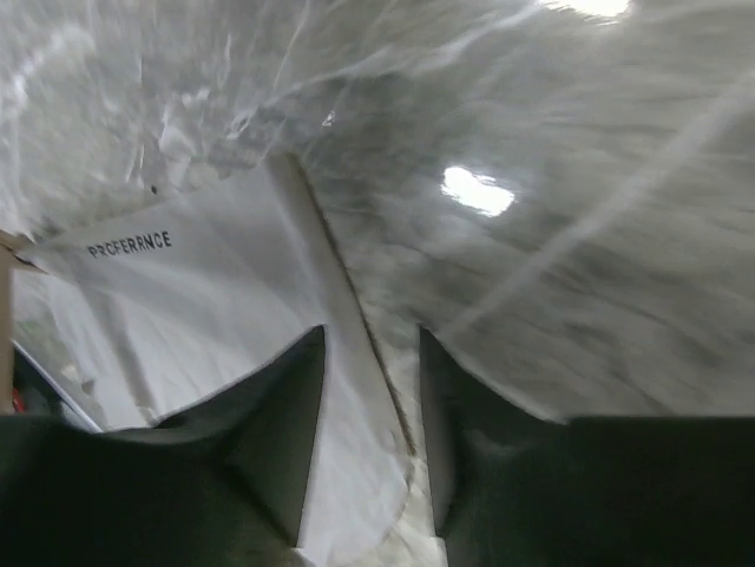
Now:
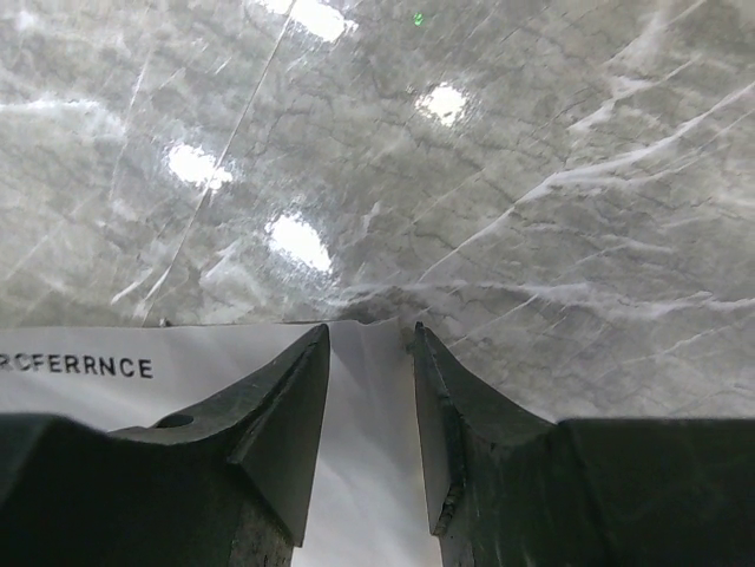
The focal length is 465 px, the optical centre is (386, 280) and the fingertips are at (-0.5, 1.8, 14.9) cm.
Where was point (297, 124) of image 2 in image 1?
out of view
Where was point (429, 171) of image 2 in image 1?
out of view
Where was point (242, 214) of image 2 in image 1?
[163, 81]
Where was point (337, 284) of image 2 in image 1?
[227, 118]
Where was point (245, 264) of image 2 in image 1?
[176, 123]
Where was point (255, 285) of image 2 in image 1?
[186, 139]
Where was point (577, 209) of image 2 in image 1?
out of view
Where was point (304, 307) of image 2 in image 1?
[216, 147]
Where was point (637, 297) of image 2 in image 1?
[431, 44]
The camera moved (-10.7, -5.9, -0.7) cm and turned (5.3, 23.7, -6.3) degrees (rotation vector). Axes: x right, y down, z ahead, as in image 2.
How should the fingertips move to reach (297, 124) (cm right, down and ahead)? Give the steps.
Match in image 1: out of view, so can't triangulate
Depth by eye: about 14.4 cm
Right of the camera = (x - centre x) * depth / focal length = (297 - 386) * 14.4 / 465 = -2.8 cm
Down from the camera = (y - centre y) * depth / focal length = (124 - 280) * 14.4 / 465 = -4.8 cm
From the fingertips = (right, down, depth) - fingertips = (-2.8, -4.8, 14.4) - (-0.5, 1.8, 14.9) = (-2.3, -6.6, -0.5) cm
Between the fingers? no
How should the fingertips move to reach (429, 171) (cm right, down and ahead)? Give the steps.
Match in image 1: out of view, so can't triangulate
Depth by eye: about 13.9 cm
Right of the camera = (x - centre x) * depth / focal length = (429 - 386) * 13.9 / 465 = 1.3 cm
Down from the camera = (y - centre y) * depth / focal length = (171 - 280) * 13.9 / 465 = -3.3 cm
From the fingertips = (right, down, depth) - fingertips = (1.3, -3.3, 13.9) - (-0.5, 1.8, 14.9) = (1.8, -5.1, -1.0) cm
Between the fingers? no
